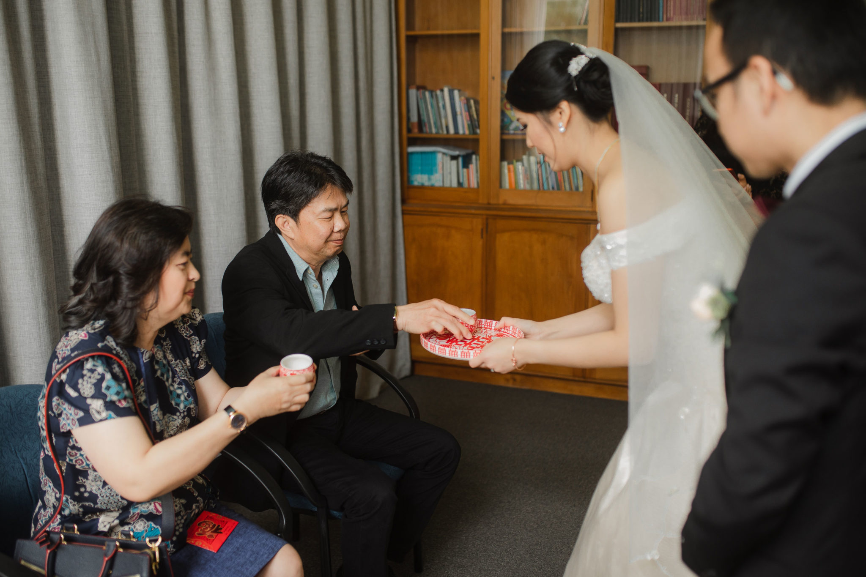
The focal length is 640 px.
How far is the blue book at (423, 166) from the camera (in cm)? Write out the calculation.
Edge pixels: (425, 151), (425, 185)
Actual size ≈ 20.8 cm
Apparent size = 185 - 151 = 34 px
Depth = focal length · actual size / apparent size = 640 · 20.8 / 34 = 391.5 cm
